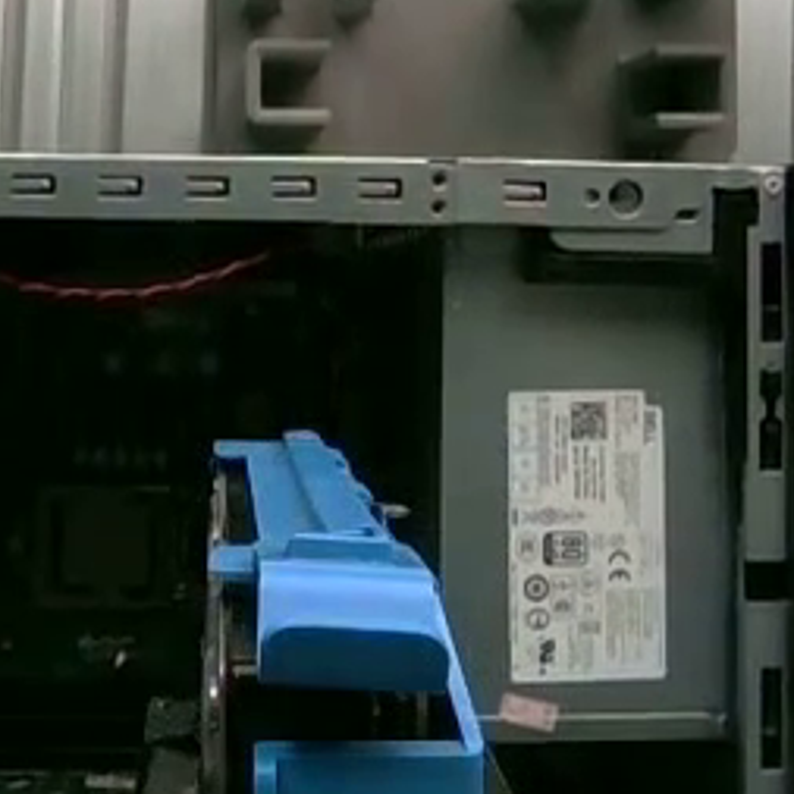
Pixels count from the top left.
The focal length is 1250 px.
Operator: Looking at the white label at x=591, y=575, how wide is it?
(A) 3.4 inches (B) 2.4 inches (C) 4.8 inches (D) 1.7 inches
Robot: (D) 1.7 inches
